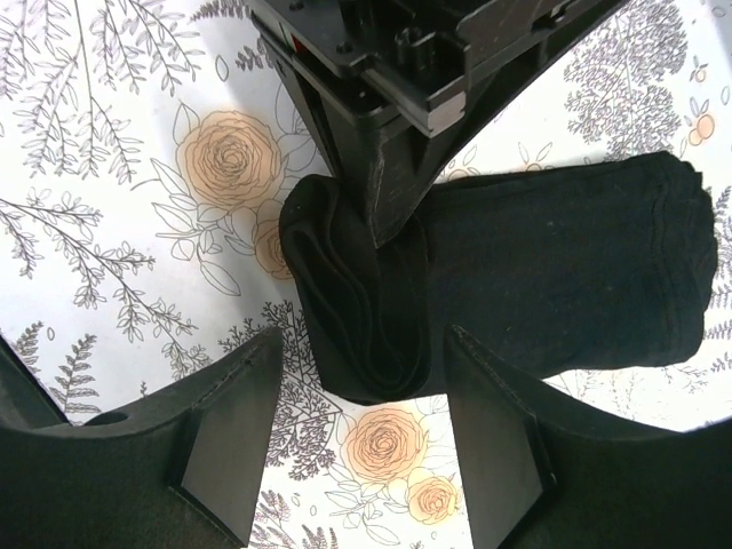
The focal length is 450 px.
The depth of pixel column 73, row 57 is 16.6 centimeters.
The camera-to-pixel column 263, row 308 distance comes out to 19.4 centimeters.
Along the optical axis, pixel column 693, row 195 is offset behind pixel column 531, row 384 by 12.1 centimeters.
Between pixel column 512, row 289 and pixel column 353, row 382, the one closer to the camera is pixel column 353, row 382.
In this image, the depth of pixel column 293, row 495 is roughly 21.2 centimeters.
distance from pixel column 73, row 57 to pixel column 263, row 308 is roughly 11.9 centimeters
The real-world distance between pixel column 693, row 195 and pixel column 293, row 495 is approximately 24.2 centimeters.
